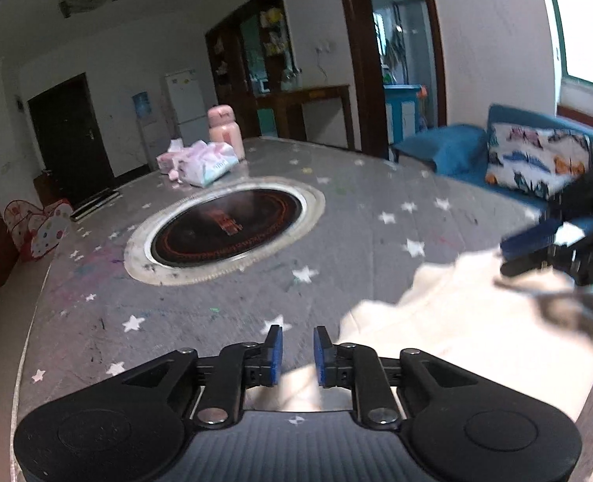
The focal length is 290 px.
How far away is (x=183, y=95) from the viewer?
147.48 inches

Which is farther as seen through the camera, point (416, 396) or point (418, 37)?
point (418, 37)

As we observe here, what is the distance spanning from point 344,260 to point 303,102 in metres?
2.179

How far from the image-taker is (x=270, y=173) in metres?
0.589

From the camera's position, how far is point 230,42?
3684mm

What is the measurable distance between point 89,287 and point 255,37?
435.0 centimetres

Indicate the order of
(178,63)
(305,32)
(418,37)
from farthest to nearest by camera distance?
1. (178,63)
2. (418,37)
3. (305,32)

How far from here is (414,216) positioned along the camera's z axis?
35.1cm

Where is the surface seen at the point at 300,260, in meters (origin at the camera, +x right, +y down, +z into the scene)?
(0.004, 0.020, 0.306)

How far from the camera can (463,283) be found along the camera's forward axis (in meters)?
0.204

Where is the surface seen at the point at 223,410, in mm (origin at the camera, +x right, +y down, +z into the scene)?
(-18, 40, 60)

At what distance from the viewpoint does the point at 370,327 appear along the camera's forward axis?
0.183 meters

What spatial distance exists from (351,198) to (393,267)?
0.581 feet

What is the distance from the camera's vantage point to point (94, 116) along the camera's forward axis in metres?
3.389

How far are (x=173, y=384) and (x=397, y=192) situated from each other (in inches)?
16.26

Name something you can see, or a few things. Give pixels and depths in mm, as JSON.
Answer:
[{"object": "tissue pack", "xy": [206, 164], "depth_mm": 585}, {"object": "cream-white garment", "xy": [453, 319], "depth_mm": 177}, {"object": "round black induction plate", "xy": [226, 229], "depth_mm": 411}, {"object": "pink bottle", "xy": [224, 133], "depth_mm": 681}]

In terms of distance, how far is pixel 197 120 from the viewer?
3.998 meters

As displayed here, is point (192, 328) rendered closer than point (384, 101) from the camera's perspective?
Yes
